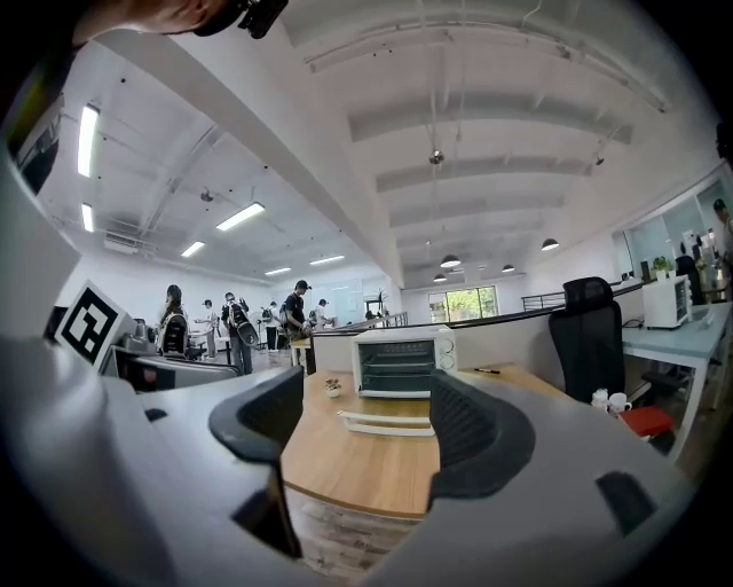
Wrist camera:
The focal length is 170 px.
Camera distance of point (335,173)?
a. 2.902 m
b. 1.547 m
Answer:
b.
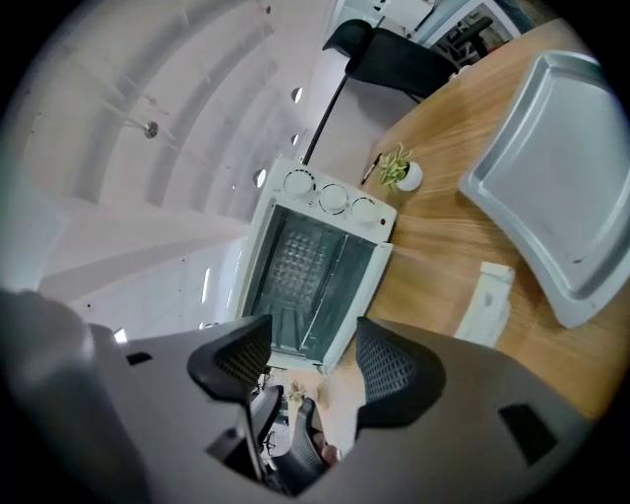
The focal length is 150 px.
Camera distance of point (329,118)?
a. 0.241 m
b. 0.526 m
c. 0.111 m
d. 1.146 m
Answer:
b.
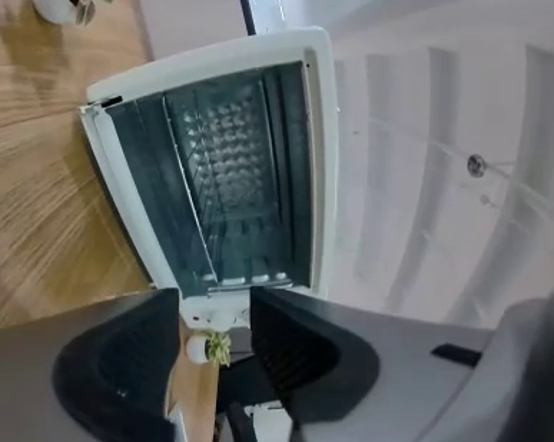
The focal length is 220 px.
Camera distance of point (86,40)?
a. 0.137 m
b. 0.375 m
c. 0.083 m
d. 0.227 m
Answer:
a.
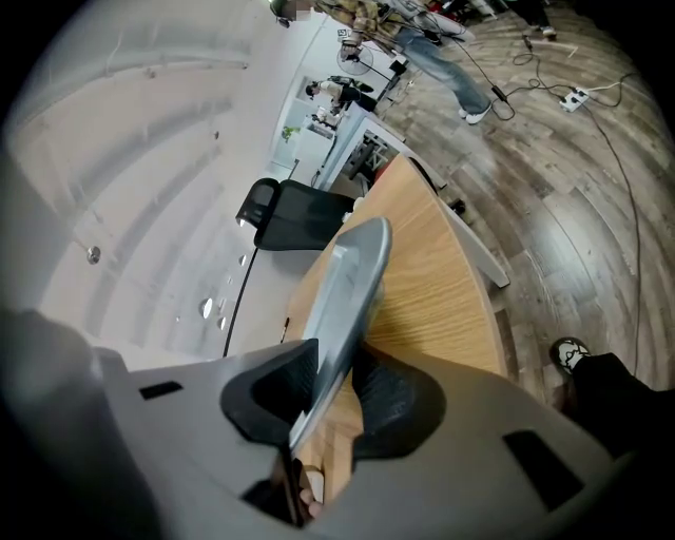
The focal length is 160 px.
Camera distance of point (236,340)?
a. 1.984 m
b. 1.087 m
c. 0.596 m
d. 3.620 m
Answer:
c.
